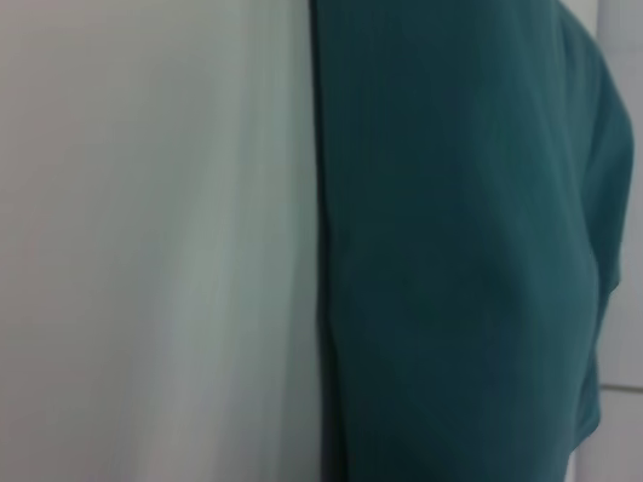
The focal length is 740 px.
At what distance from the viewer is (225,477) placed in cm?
14.8

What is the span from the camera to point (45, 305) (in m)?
0.105

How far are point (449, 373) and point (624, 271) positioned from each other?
2.172 feet

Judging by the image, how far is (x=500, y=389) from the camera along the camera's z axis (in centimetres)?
17.2

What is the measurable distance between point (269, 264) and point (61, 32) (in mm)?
71

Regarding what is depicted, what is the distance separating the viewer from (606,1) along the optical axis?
863 mm

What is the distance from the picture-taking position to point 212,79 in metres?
0.141

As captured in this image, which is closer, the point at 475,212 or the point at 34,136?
the point at 34,136

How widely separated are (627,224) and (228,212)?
72.0 cm

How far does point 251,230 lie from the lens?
0.507ft

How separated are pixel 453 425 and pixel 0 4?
0.422 feet

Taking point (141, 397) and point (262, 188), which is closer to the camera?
point (141, 397)

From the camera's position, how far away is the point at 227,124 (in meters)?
0.146

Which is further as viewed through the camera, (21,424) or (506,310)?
(506,310)

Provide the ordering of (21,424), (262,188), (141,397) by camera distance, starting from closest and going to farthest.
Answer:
(21,424) → (141,397) → (262,188)

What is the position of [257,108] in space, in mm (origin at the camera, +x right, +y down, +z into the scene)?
(-14, -28, 156)

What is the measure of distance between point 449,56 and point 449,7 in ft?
0.035

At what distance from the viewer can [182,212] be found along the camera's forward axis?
5.24 inches

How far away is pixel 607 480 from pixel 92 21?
0.733 metres

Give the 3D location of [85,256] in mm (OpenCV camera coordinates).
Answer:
(-36, 2, 112)

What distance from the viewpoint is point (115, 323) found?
0.118 metres

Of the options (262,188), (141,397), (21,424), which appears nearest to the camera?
(21,424)

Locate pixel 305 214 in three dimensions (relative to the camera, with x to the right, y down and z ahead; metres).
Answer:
(-0.004, -0.006, 0.176)
